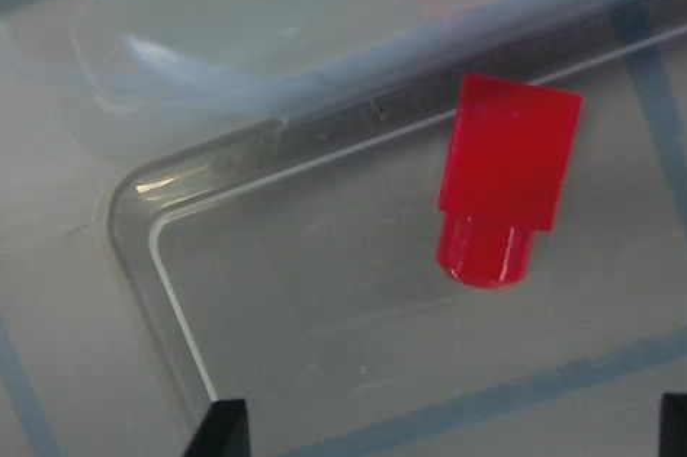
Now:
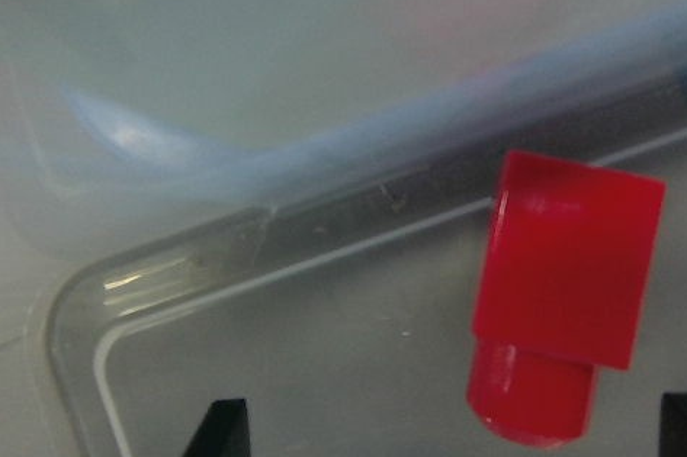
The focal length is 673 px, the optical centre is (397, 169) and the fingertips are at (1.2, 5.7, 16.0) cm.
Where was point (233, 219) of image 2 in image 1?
[253, 129]
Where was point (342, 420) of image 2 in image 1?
[342, 280]
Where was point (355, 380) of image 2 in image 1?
[352, 251]
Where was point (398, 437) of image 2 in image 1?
[386, 291]
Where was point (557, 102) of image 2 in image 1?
[511, 31]
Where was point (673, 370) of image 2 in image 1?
[594, 239]
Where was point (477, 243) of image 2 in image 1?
[447, 144]
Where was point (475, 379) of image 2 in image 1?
[442, 242]
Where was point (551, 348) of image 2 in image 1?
[496, 218]
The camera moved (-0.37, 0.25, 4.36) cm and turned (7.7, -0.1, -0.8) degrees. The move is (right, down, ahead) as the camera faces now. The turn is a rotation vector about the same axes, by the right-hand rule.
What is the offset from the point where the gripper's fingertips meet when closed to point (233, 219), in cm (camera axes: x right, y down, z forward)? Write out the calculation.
Match in image 1: (253, 129)
Lens distortion: small
Corrected for the turn = (253, 129) rotated by (-7.7, 0.1, 0.8) degrees = (254, 218)
Disparity in x = 254 − 233 = 21 px
Pixels from centre = 254 − 397 = -143 px
Depth = (focal length × move right − pixels from centre × move ahead) / disparity = (673 × (-0.37) − (-143) × 4.36) / 21 = (-249.01 − (-623.48)) / 21 = 374.47 / 21 = 17.8 cm
Right of the camera = (x − centre x) × depth / focal length = (233 − 397) × 17.8 / 673 = -4.3 cm
Down from the camera = (y − centre y) × depth / focal length = (219 − 169) × 17.8 / 673 = 1.3 cm
From the fingertips = (right, down, depth) − fingertips = (-4.3, 1.3, 17.8) − (1.2, 5.7, 16.0) = (-5.5, -4.4, 1.8) cm
Would closing now pinch that exact spot? no
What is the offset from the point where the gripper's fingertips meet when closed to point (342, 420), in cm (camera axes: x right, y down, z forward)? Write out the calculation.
Match in image 1: (342, 280)
Lens distortion: small
Corrected for the turn = (342, 280) rotated by (-7.7, 0.1, 0.8) degrees = (339, 375)
Disparity in y = 375 − 420 = -45 px
Pixels from centre = 375 − 169 = 206 px
Depth = (focal length × move down − pixels from centre × move ahead) / disparity = (673 × 0.25 − 206 × 4.36) / (-45) = (168.25 − 898.16) / (-45) = -729.91 / (-45) = 16.2 cm
Right of the camera = (x − centre x) × depth / focal length = (342 − 397) × 16.2 / 673 = -1.3 cm
Down from the camera = (y − centre y) × depth / focal length = (420 − 169) × 16.2 / 673 = 6.0 cm
From the fingertips = (right, down, depth) − fingertips = (-1.3, 6.0, 16.2) − (1.2, 5.7, 16.0) = (-2.5, 0.3, 0.2) cm
Would closing now pinch that exact spot? maybe
